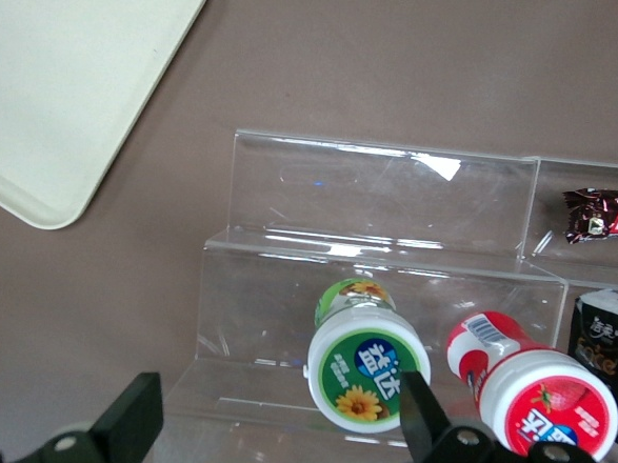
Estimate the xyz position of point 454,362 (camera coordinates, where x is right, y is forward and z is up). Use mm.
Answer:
(89, 247, -81)

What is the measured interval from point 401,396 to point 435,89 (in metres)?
0.27

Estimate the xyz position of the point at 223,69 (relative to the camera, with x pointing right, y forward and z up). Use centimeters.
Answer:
(-7.0, 33.3, 13.3)

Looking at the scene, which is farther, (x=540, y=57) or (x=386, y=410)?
(x=540, y=57)

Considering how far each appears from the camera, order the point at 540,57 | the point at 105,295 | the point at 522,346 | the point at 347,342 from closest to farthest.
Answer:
1. the point at 347,342
2. the point at 522,346
3. the point at 540,57
4. the point at 105,295

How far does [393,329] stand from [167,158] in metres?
0.25

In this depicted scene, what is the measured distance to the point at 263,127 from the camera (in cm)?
33.6

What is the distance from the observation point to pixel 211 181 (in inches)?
13.46

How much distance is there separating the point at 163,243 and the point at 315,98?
177 mm

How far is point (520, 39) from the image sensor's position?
1.055 feet

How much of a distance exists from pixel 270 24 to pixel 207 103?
81mm

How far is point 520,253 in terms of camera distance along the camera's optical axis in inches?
13.19

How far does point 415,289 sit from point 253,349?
149 millimetres

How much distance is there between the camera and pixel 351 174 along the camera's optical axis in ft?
1.10

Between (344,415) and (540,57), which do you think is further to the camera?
(540,57)

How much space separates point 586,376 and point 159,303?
30.9cm

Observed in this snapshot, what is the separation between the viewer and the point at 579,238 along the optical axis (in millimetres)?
299

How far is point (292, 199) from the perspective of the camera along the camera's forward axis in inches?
13.41

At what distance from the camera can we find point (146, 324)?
1.168 ft

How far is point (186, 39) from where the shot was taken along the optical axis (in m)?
0.33

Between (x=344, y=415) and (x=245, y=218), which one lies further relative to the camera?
(x=245, y=218)

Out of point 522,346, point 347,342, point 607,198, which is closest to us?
point 347,342

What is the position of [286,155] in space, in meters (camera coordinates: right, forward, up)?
(-0.018, 0.337, 0.063)
